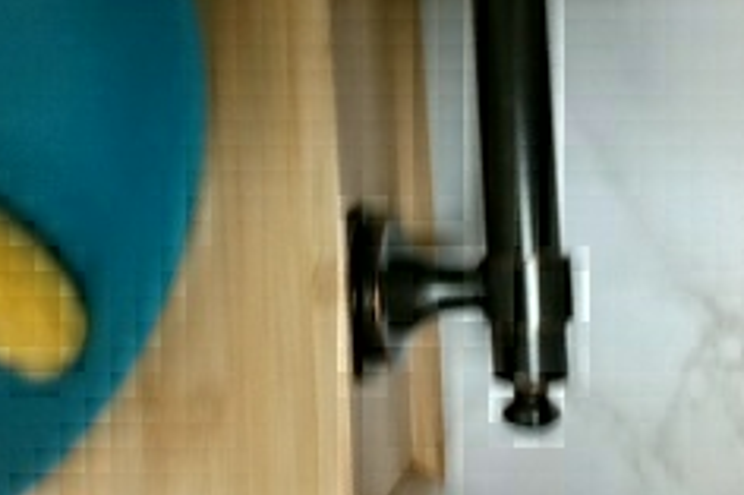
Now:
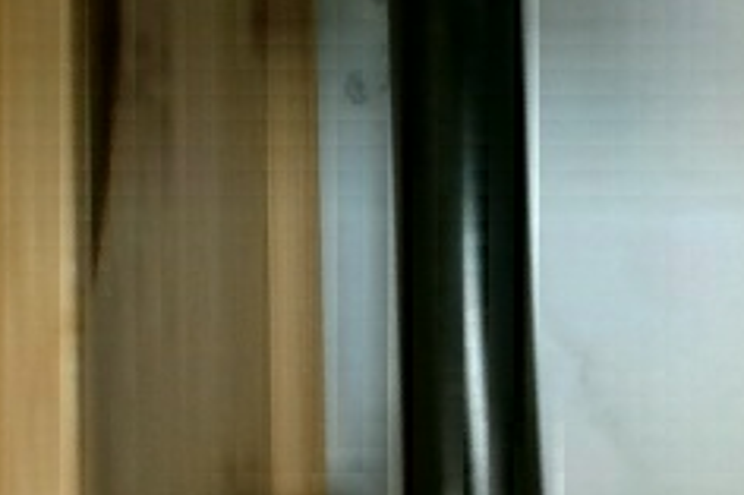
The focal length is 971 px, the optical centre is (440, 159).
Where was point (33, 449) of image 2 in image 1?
[318, 101]
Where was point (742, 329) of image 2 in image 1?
[704, 119]
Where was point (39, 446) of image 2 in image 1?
[320, 99]
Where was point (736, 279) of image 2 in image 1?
[700, 86]
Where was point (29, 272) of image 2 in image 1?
[311, 23]
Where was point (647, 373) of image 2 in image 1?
[643, 151]
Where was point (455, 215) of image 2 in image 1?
[508, 13]
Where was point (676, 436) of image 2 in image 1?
[663, 191]
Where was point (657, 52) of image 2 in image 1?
out of view
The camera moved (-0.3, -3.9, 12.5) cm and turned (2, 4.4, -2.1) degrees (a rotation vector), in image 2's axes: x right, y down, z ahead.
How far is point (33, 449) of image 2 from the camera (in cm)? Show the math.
Same point in image 1: (318, 101)
Lens distortion: small
Corrected for the turn = (318, 101) rotated by (-2, -4.4, 2.1) degrees = (243, 129)
Parallax in y = 129 - 449 = -320 px
Pixels from centre = 129 - 159 = -30 px
Depth = (focal length * move down - pixels from centre * move ahead) / parallax = (971 * (-3.9) - (-30) * 12.5) / (-320) = (-3786.9 - (-375)) / (-320) = -3411.9 / (-320) = 10.7 cm
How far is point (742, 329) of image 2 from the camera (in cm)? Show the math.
Same point in image 1: (704, 119)
Lens distortion: small
Corrected for the turn = (704, 119) rotated by (-2, -4.4, 2.1) degrees = (626, 162)
Parallax in y = 162 - 329 = -167 px
Pixels from centre = 162 - 159 = 3 px
Depth = (focal length * move down - pixels from centre * move ahead) / parallax = (971 * (-3.9) - 3 * 12.5) / (-167) = (-3786.9 - 37.5) / (-167) = -3824.4 / (-167) = 22.9 cm
